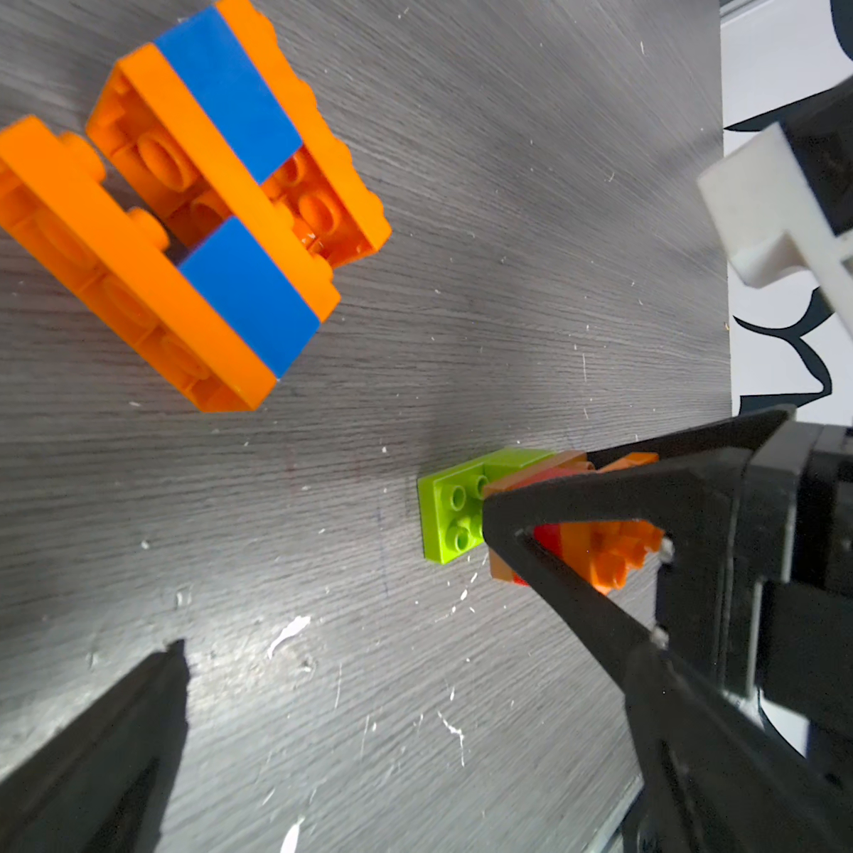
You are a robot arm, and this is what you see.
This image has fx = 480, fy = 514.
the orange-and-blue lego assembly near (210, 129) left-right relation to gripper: left
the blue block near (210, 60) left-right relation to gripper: left
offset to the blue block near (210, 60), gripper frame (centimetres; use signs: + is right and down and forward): [-4.2, -10.5, 6.5]
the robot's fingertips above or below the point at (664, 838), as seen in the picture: above
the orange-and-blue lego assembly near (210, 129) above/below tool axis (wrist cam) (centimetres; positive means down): -9.3
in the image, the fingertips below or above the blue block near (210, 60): below
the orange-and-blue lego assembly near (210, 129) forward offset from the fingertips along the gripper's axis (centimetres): 5.9
